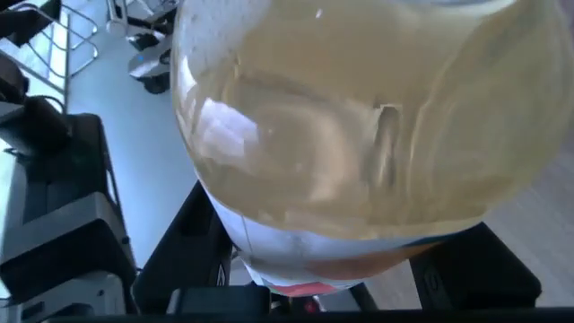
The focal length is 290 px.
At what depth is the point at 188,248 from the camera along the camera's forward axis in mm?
76

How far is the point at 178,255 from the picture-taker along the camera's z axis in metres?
0.074
